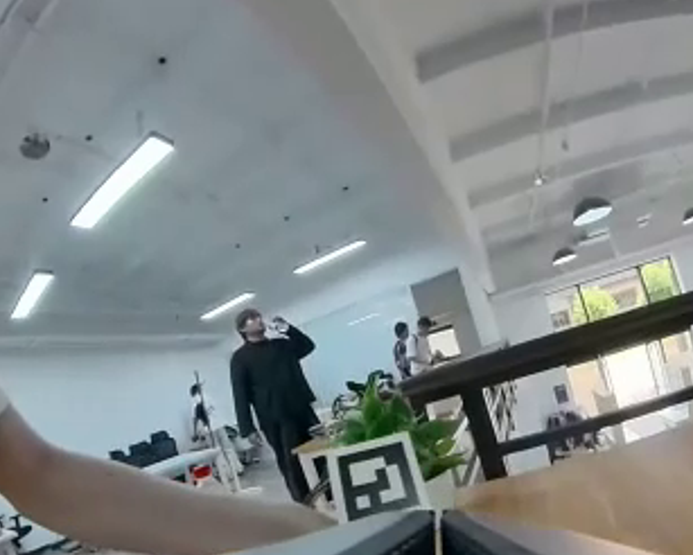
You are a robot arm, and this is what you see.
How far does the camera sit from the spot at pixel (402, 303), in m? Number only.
6.021
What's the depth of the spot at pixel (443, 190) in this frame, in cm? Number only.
239.3
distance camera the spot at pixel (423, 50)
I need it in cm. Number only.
306.0
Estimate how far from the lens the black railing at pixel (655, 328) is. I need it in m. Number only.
0.562
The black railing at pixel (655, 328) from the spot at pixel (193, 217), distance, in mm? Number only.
5201
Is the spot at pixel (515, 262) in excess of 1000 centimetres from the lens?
no
